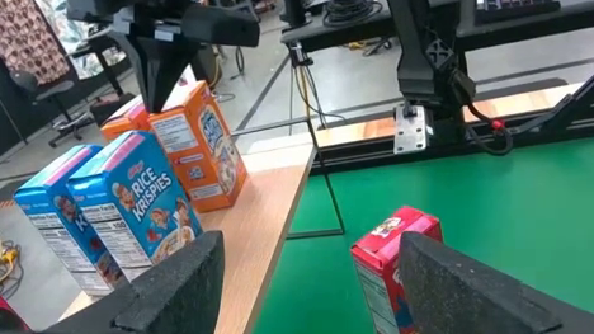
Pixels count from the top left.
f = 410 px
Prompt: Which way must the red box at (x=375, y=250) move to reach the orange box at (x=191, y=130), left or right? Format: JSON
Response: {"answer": "left"}

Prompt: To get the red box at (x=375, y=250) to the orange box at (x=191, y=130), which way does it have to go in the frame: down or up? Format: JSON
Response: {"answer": "up"}

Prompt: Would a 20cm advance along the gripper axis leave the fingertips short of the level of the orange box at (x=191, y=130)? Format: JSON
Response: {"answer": true}

